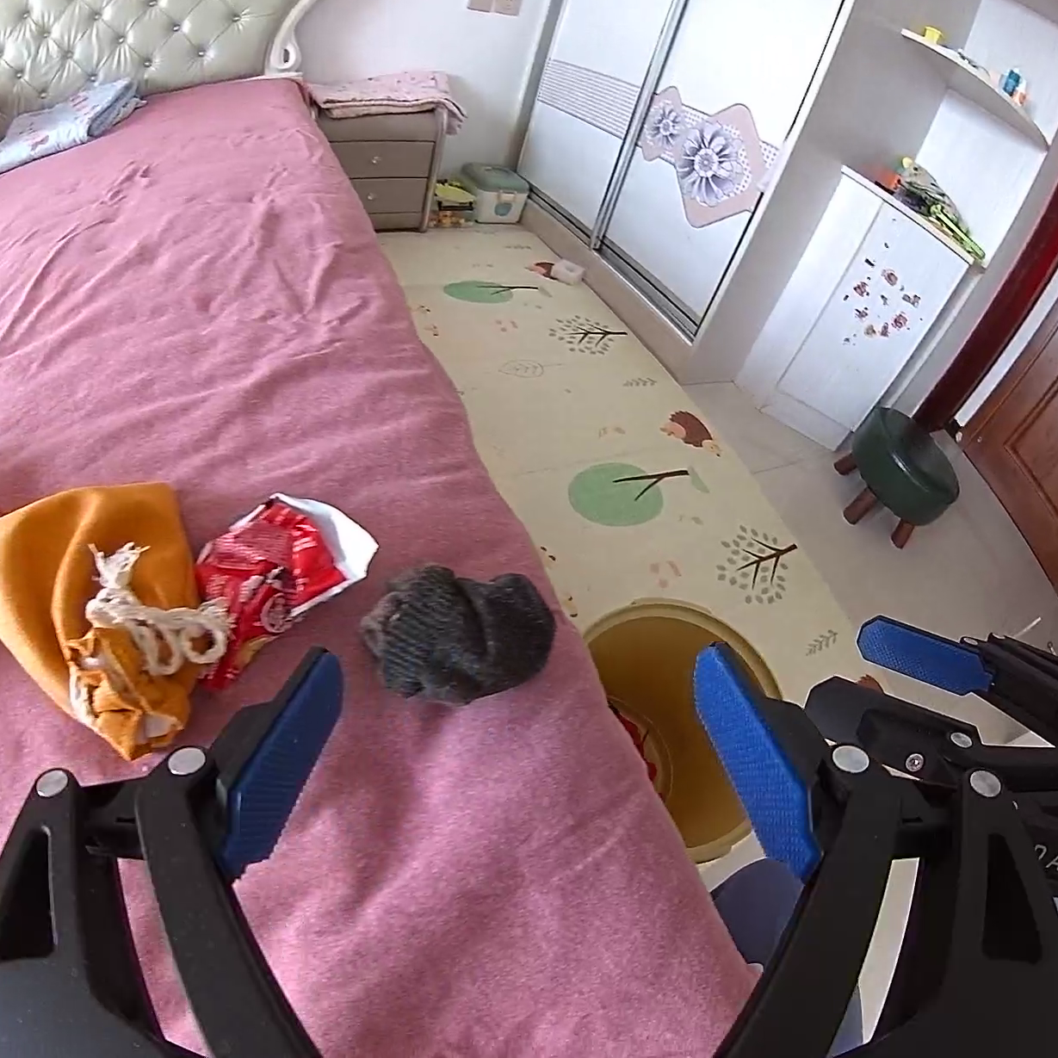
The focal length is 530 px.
Someone wants to drag the red wrapper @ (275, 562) to the dark grey cloth @ (452, 640). Do they drag it right or left in the picture? Format: JSON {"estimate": "right"}
Is a gripper opening of 3.2 inches wide enough to fit around the dark grey cloth @ (452, 640)? Format: JSON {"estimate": true}
